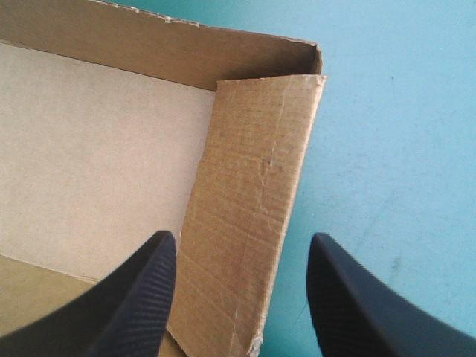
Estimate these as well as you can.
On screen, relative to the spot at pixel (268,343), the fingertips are higher.
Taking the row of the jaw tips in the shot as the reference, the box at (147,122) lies above it.
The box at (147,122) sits 20.5 centimetres from the gripper's fingertips.
